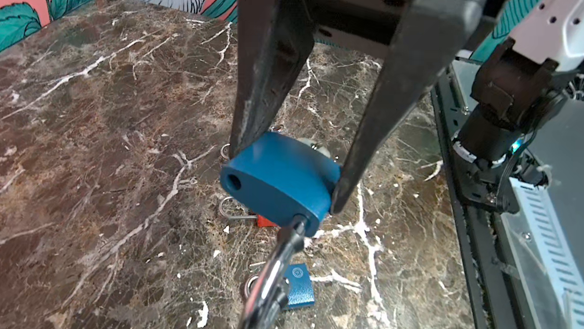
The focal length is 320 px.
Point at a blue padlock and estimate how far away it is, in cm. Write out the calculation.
Location: (282, 178)
Edge pixels: (238, 154), (330, 205)
Apparent size = sqrt((330 - 238)**2 + (205 - 154)**2) = 105 px
Physical size ~ 4.2 cm
Depth = focal length * physical size / apparent size = 320 * 4.2 / 105 = 12.8 cm
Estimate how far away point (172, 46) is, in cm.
57.8
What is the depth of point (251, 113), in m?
0.14
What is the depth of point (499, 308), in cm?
31.3
